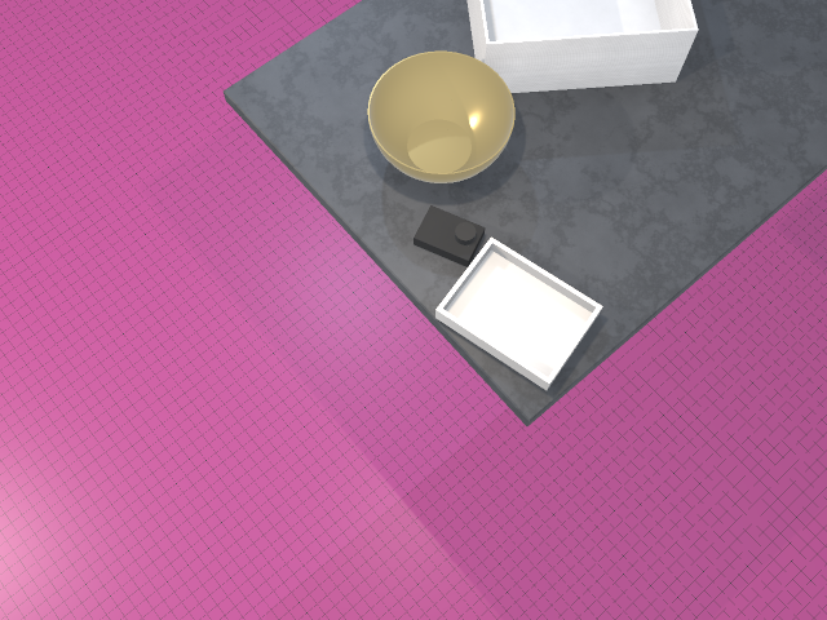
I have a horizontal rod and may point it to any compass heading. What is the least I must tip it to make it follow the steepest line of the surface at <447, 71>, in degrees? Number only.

67

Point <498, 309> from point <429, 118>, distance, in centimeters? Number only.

30.3

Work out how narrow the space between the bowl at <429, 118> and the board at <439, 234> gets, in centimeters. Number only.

3.0

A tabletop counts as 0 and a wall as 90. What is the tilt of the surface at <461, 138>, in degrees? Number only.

2

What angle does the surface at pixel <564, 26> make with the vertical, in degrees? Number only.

90

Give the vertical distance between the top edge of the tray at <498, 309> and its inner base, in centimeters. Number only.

2.1

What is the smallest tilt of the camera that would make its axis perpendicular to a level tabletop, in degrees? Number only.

23

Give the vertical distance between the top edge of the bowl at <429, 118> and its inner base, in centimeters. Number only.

8.4

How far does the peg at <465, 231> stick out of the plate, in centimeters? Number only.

1.3

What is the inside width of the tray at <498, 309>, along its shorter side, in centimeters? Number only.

11.4

